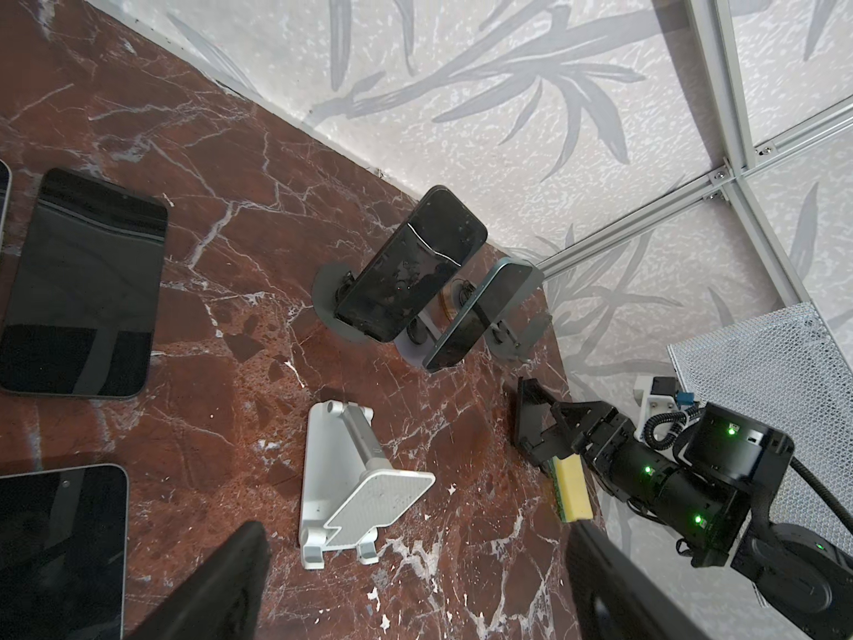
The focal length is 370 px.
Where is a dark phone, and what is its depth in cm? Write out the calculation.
Location: (440, 236)
Opposite edges: (359, 330), (465, 206)
Apparent size = √((465 − 359)² + (330 − 206)²) = 163 px
Real size ≈ 14.5 cm
Distance = focal length × real size / apparent size = 370 × 14.5 / 163 = 32.9 cm
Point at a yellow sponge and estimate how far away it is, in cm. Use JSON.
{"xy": [572, 491], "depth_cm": 58.1}
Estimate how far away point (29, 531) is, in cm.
19.2
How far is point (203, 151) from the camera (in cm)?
34.5
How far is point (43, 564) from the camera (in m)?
0.19
